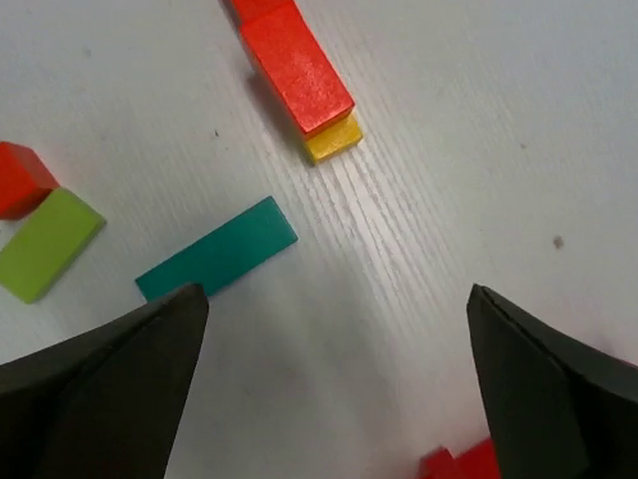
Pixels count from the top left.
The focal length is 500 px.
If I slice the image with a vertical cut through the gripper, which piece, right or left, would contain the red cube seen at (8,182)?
Left
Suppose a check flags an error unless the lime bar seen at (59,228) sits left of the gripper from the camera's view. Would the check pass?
Yes
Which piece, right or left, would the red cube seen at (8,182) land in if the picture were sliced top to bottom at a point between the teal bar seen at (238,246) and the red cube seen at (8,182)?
Left
